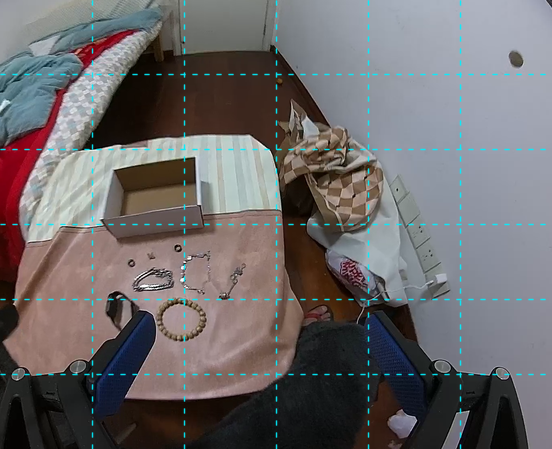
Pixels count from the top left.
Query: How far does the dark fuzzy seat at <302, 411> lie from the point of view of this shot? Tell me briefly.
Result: I'd say 23.7 cm.
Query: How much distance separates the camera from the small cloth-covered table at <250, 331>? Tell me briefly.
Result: Depth: 36.0 cm.
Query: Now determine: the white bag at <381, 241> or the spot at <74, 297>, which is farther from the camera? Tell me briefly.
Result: Looks like the white bag at <381, 241>.
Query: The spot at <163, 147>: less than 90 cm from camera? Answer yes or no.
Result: Yes.
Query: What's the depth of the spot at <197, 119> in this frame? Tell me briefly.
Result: 131.8 cm or so.
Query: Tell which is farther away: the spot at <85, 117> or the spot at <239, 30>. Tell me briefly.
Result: The spot at <239, 30> is deeper.
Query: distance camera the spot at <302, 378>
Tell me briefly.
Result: About 27.2 cm from the camera.
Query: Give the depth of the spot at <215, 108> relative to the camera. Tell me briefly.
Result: It's roughly 139.9 cm from the lens.
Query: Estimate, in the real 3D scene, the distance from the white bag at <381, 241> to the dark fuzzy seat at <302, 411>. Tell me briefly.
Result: About 66.4 cm.
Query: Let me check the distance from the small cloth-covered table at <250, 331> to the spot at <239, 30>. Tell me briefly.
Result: Straight line: 249.7 cm.
